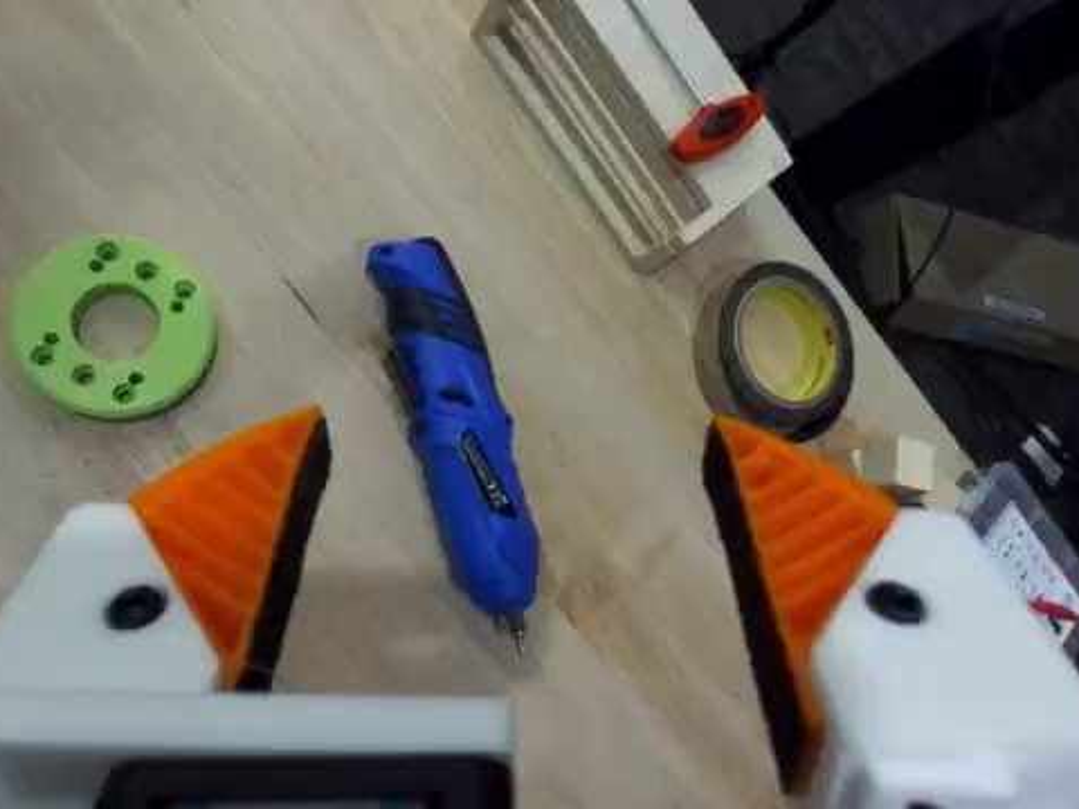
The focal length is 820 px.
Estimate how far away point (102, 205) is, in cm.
41.1
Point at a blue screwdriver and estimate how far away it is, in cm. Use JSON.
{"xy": [439, 367], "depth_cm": 42.2}
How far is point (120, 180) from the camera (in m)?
0.416
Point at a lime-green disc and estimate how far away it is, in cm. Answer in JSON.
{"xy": [95, 268], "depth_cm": 39.1}
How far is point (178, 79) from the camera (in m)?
0.436
